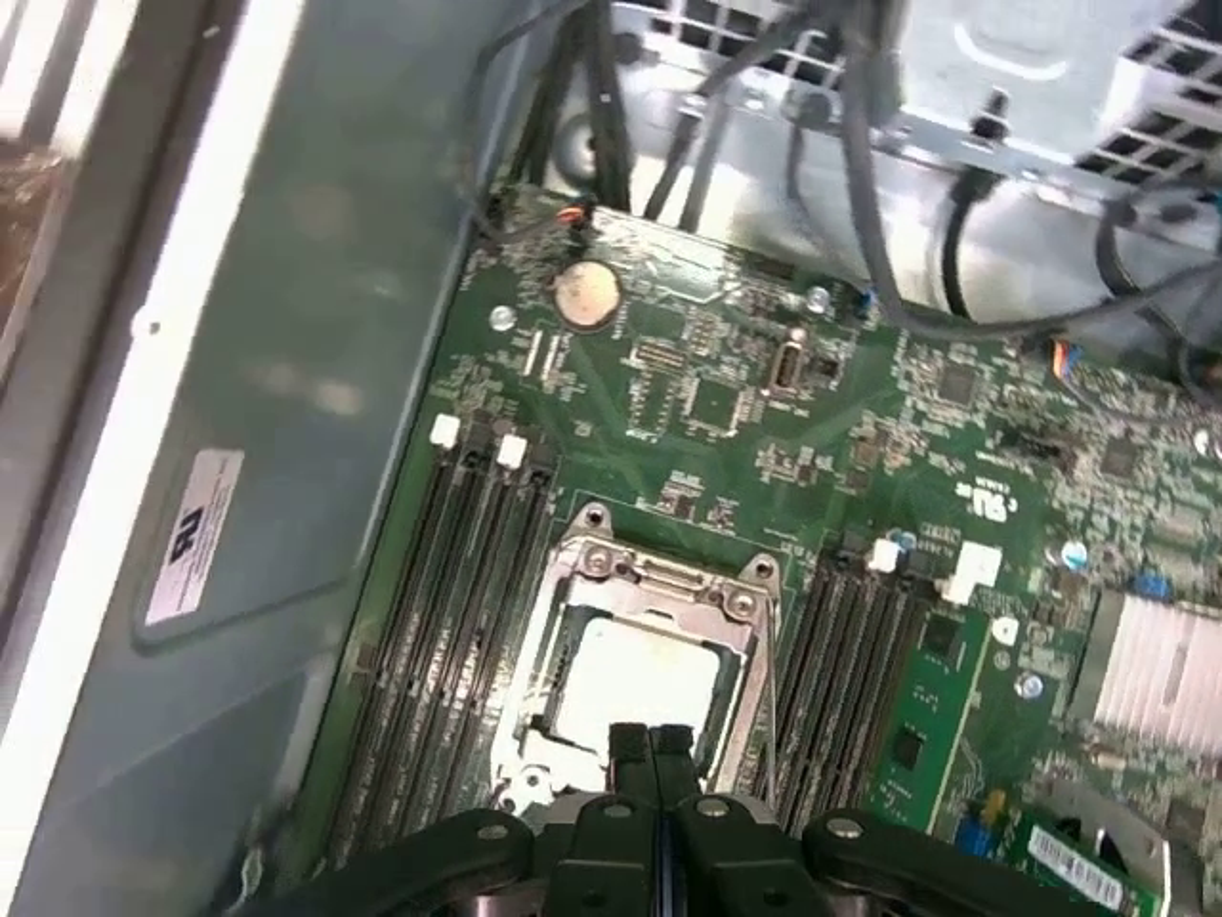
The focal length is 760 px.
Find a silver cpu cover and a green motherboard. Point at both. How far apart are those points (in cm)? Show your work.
Silver cpu cover: pixel (646, 639), depth ≈ 23.1 cm
Green motherboard: pixel (961, 524), depth ≈ 24.2 cm
Difference in the image plane ≈ 10.7 cm
Depth difference = 24.2 − 23.1 = 1.1 cm
Distance = √(difference in the image plane² + depth difference²) = √(10.7² + 1.1²) = 10.8 cm
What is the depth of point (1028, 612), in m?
0.242
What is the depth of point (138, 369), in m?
0.090
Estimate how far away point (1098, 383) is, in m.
0.245
